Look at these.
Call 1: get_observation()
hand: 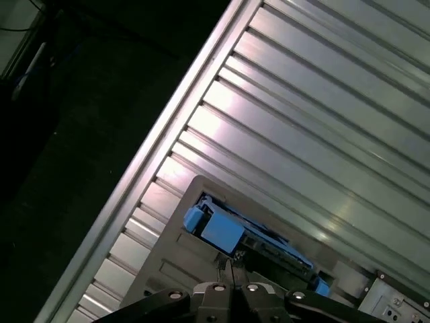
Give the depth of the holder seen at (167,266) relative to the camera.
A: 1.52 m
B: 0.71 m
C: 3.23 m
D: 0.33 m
D

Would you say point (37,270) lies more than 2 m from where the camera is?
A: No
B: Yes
A

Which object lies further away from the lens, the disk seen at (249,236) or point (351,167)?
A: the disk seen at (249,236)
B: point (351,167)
B

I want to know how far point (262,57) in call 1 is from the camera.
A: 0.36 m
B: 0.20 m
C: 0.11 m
A

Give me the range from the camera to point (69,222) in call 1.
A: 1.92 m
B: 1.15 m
B

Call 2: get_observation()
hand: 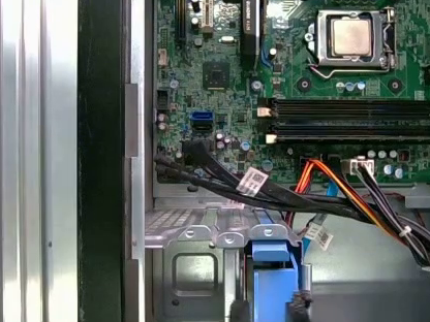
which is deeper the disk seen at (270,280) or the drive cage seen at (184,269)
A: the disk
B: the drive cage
B

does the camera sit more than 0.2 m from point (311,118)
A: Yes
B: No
A

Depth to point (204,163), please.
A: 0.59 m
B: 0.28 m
B

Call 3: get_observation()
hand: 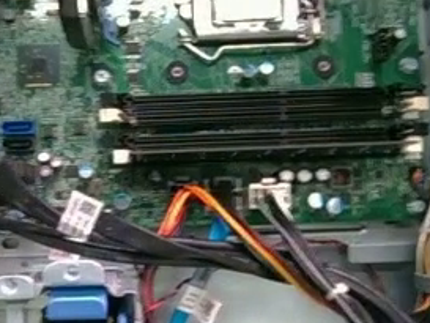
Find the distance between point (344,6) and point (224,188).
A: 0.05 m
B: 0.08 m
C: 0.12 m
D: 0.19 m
C

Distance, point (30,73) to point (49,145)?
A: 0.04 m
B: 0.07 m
A

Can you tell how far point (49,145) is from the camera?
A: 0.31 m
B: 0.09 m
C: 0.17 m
A

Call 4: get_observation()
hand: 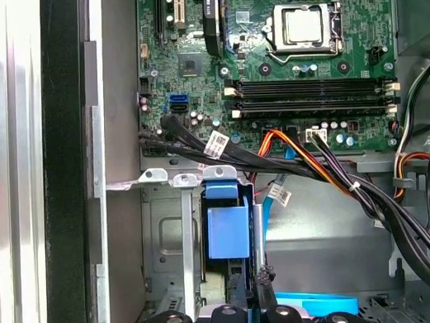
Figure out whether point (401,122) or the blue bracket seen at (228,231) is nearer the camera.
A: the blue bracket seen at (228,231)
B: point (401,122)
A

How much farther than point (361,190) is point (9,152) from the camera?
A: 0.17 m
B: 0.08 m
B

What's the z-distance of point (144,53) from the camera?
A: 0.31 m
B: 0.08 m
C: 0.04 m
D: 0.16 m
A

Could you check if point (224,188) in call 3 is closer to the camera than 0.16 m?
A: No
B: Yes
A

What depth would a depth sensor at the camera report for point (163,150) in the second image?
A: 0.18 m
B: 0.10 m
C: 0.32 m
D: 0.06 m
C

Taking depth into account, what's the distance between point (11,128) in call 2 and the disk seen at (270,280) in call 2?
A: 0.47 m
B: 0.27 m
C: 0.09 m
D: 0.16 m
B

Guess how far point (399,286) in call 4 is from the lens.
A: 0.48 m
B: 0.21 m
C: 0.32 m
C

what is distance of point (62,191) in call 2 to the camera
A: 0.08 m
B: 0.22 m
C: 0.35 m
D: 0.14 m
C

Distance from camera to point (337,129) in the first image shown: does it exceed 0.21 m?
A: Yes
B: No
A

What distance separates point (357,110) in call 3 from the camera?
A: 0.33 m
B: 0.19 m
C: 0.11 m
A

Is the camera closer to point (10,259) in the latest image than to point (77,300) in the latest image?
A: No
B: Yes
A

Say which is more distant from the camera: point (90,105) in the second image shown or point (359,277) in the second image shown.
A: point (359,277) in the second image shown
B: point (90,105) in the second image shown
A

